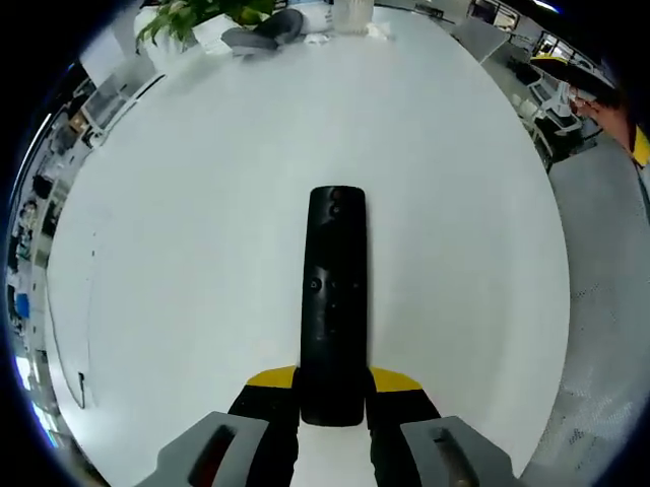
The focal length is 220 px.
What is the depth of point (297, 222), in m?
0.15
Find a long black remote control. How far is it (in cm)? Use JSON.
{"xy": [332, 372], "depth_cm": 10.0}
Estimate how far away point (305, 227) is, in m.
0.15
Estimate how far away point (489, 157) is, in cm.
16.3
